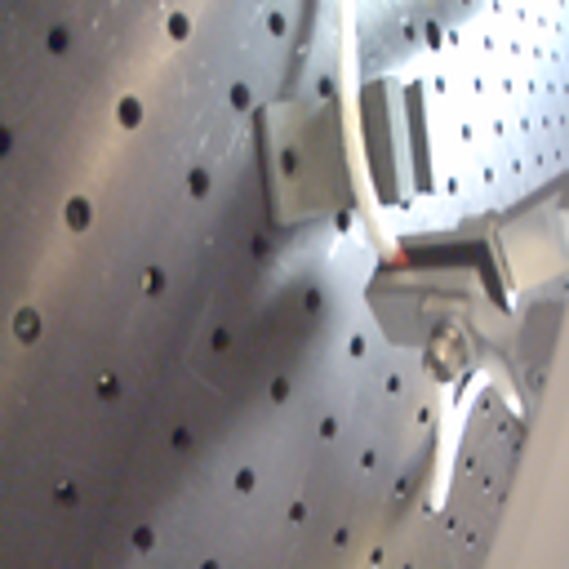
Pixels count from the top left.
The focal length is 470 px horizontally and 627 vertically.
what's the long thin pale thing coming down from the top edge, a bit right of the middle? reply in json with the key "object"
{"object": "a white cable or tube"}
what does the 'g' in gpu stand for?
graphics
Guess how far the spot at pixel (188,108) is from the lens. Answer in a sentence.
The spot at pixel (188,108) has a depth from the camera of 12.4 cm.
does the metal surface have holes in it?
yes, it's covered in rows of small round holes.
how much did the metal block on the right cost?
can't tell from a photo
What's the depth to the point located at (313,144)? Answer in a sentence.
The z-distance from the camera to the point located at (313,144) is 14.6 cm.
